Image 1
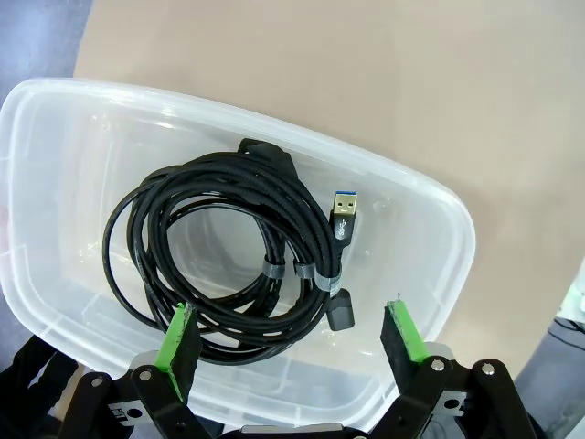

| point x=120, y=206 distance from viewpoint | 239mm. |
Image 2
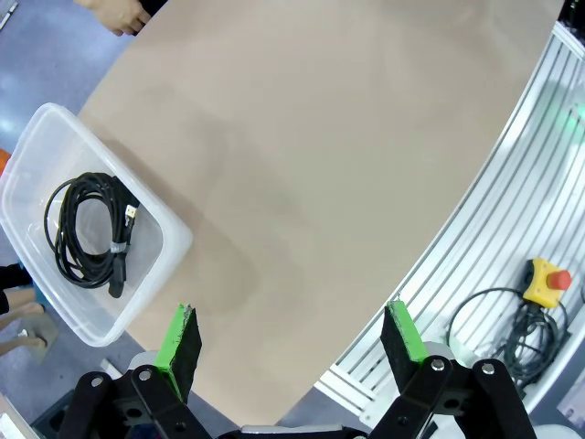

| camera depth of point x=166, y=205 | 464mm. |
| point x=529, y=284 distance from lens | 515mm. |
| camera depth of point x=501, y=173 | 557mm. |
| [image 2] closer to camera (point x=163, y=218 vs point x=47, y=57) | Point x=163, y=218. |
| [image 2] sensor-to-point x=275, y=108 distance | 453mm. |
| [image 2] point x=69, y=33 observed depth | 1503mm. |
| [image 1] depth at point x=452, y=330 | 315mm. |
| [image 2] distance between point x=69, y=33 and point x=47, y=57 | 215mm. |
